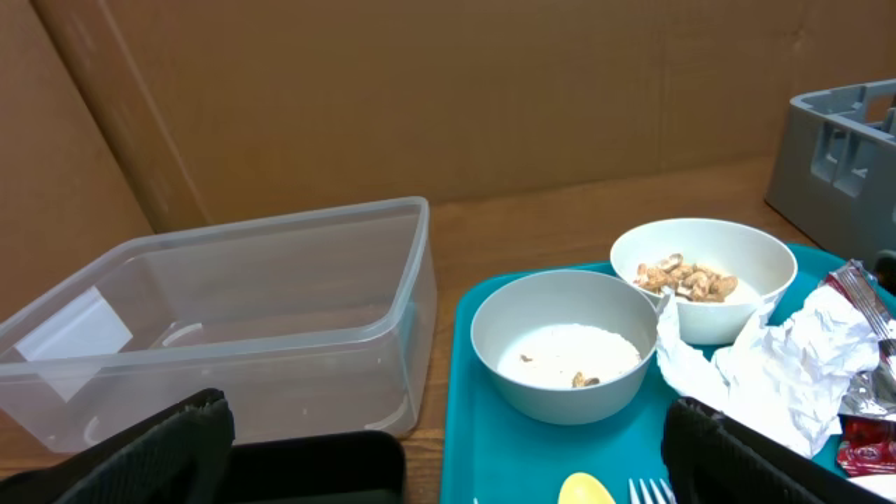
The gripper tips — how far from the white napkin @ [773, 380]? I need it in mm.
232mm
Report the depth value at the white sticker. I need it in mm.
391mm
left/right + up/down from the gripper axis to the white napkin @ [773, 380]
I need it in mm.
175mm right, 96mm down
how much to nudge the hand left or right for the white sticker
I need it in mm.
316mm left
